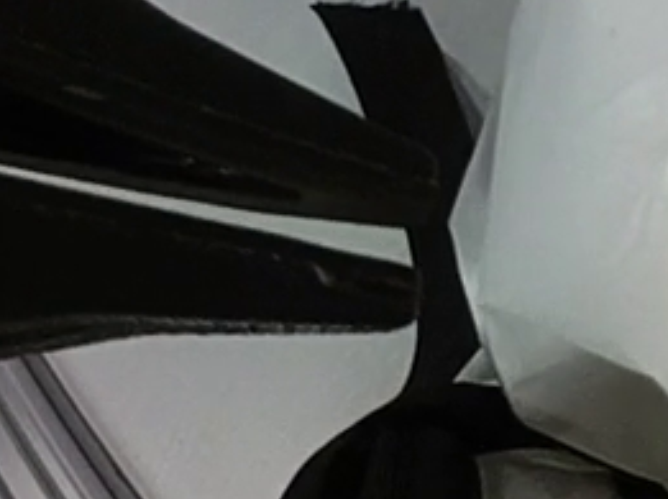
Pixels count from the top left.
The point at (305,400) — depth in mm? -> About 229mm.
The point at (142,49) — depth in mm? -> About 81mm.
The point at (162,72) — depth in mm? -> About 82mm.
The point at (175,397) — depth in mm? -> About 263mm.
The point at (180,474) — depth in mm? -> About 265mm.
